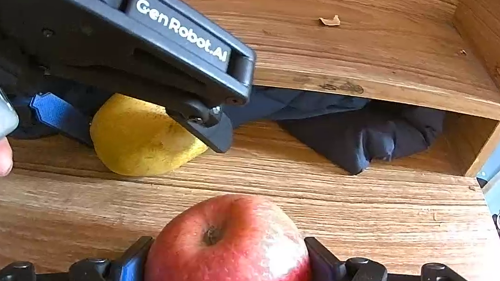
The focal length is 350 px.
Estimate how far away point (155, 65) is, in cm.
10.0
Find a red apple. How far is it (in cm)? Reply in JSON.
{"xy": [227, 269], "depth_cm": 10.3}
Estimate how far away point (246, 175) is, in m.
0.213
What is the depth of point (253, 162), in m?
0.219
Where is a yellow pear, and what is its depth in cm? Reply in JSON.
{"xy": [140, 142], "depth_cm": 17.5}
